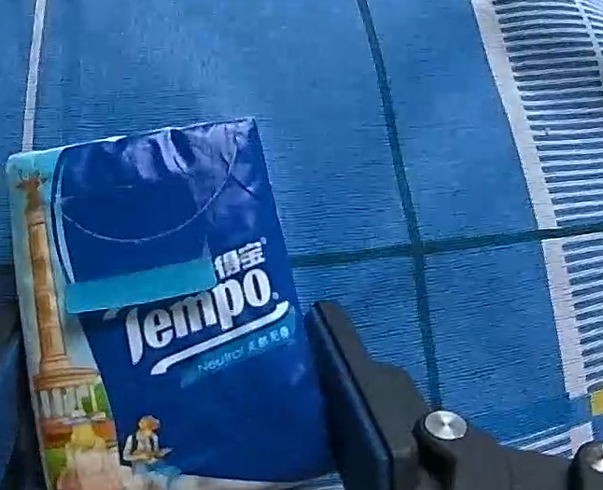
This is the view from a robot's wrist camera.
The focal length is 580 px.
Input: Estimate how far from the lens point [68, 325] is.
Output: Point [68, 325] sits about 0.10 m away.
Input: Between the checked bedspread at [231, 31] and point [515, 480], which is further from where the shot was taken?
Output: The more distant is the checked bedspread at [231, 31].
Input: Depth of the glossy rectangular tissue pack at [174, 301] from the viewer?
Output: It's about 0.10 m away.
